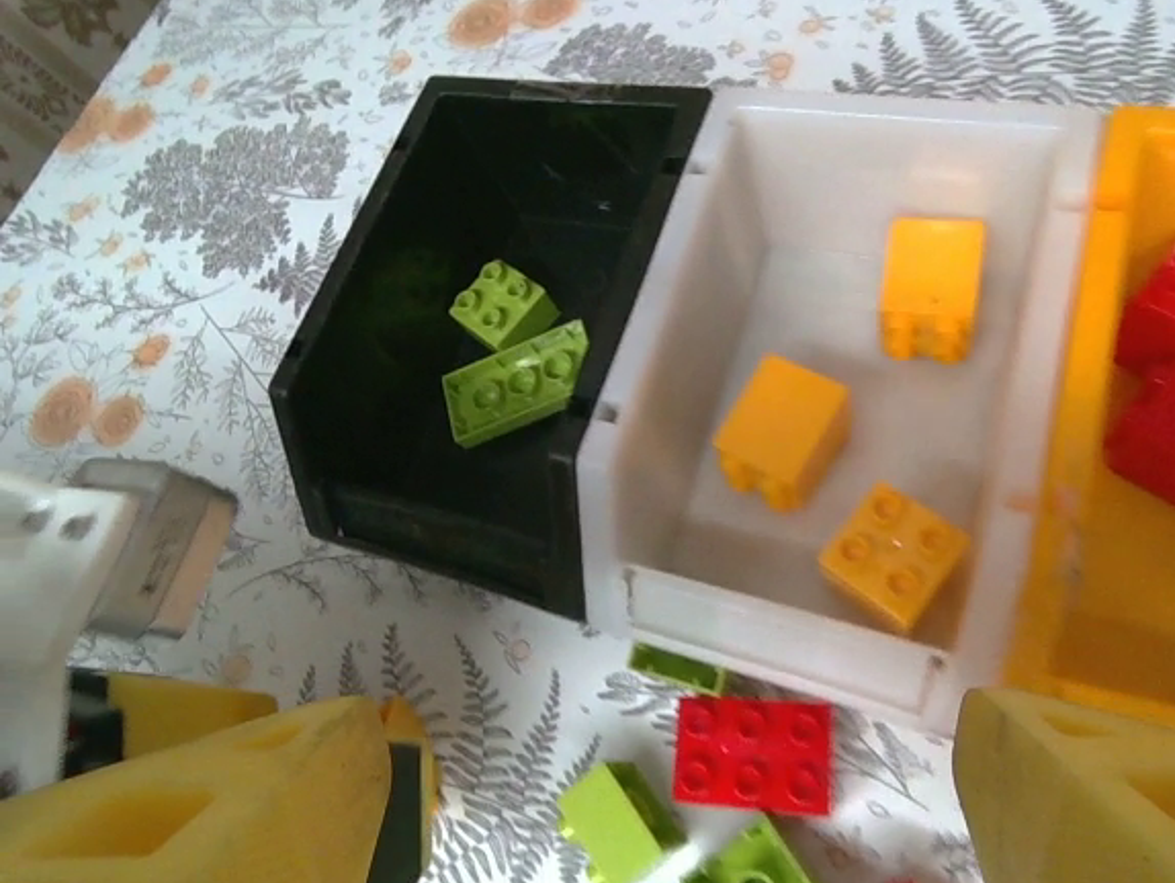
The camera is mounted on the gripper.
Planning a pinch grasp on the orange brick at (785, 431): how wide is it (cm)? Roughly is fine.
4 cm

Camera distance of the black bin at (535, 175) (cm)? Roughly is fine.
34 cm

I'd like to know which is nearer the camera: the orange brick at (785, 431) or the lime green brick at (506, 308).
the orange brick

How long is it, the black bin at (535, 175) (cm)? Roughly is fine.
18 cm

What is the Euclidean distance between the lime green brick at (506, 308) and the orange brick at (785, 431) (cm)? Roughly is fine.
13 cm

